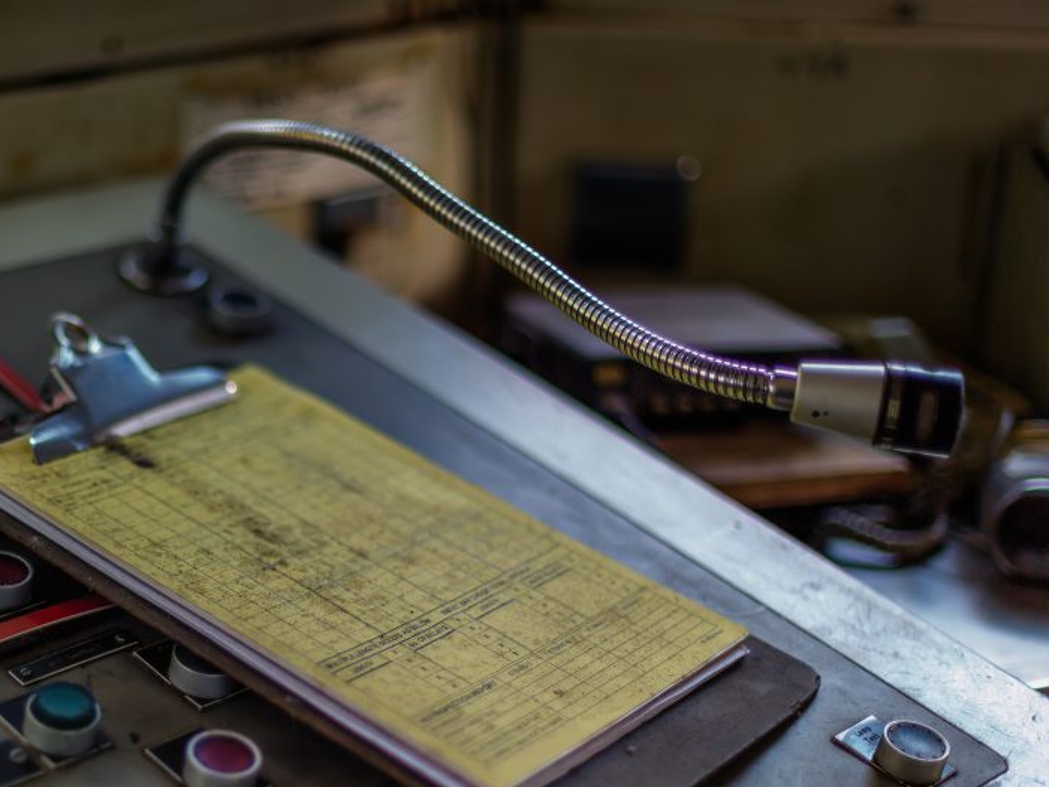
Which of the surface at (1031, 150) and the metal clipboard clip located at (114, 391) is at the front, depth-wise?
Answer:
Going with the metal clipboard clip located at (114, 391).
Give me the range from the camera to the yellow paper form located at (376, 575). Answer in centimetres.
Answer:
Depth: 103.2 cm.
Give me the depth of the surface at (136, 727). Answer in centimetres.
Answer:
Somewhere near 96.9 cm.
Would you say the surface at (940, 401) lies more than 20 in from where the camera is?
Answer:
yep
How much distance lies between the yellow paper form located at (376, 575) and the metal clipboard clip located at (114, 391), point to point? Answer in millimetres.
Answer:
I get 157 mm.
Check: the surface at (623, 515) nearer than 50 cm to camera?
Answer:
nope
